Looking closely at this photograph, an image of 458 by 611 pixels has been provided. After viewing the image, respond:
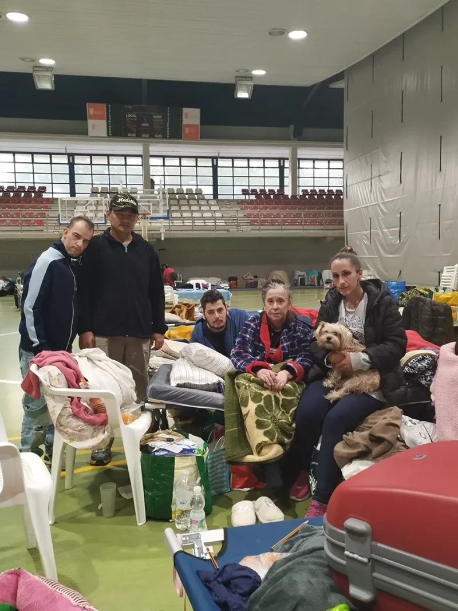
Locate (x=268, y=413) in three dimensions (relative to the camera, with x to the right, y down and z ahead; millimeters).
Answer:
(224, 610, 2754)

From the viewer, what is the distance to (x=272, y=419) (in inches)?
108

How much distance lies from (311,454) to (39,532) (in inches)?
59.4

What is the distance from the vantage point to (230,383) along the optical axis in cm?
290

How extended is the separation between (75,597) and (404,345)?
1.97 meters

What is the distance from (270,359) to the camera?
3.04m

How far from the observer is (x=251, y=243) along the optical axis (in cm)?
2045

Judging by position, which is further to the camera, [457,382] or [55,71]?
[55,71]

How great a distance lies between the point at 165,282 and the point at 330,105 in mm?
13238

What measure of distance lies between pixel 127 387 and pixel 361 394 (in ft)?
4.32

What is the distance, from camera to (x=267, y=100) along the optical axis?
2014 cm

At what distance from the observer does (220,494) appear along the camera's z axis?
2.90 metres

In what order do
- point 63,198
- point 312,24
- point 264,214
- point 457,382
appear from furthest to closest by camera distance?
point 264,214 > point 63,198 > point 312,24 > point 457,382

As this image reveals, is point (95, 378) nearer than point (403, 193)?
Yes

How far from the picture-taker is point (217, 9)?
926 centimetres

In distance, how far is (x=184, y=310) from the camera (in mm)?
6598

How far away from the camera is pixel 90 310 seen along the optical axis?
3314mm

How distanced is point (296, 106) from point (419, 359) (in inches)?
773

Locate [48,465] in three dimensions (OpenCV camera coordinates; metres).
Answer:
(-1.20, 1.07, 3.25)

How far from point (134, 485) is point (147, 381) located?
106 centimetres

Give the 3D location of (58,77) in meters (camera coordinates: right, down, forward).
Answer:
(-6.42, -8.58, 18.34)

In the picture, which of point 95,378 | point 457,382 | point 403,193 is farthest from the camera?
point 403,193
